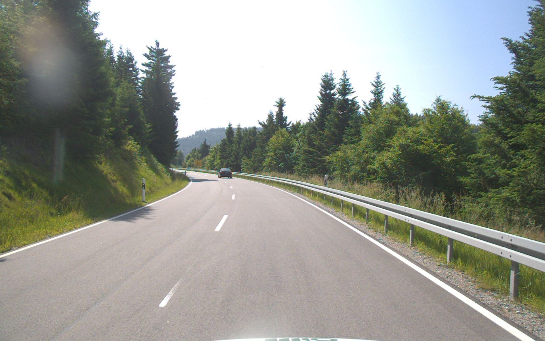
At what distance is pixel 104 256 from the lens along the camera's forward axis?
8.18 metres

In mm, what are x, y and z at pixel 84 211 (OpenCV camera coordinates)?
(-6349, 1378, 15115)

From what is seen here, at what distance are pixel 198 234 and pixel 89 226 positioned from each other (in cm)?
373

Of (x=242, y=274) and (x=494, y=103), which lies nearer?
(x=242, y=274)

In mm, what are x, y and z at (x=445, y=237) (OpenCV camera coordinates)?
(3260, 1287, 8873)

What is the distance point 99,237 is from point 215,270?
4685mm

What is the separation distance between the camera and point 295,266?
7316mm

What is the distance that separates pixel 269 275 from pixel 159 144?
55.6m

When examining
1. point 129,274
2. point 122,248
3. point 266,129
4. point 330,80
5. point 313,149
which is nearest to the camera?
point 129,274

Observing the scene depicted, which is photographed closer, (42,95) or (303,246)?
(303,246)

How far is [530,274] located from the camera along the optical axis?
19.5 feet

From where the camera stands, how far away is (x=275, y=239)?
10056mm

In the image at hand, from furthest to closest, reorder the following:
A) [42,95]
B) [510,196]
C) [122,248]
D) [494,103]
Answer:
[42,95] → [494,103] → [510,196] → [122,248]

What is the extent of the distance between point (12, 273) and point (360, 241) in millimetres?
6593

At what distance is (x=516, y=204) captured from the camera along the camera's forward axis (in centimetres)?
1211

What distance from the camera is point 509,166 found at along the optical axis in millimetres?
13054

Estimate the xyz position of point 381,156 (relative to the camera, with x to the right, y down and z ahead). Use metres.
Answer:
(7.01, -0.75, 30.89)

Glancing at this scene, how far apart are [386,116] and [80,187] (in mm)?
23379

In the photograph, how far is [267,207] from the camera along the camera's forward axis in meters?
18.8

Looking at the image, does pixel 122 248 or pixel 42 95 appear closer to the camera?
pixel 122 248

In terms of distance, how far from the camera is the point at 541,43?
40.9 feet

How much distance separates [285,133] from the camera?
73.0 metres

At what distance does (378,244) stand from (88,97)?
17088mm
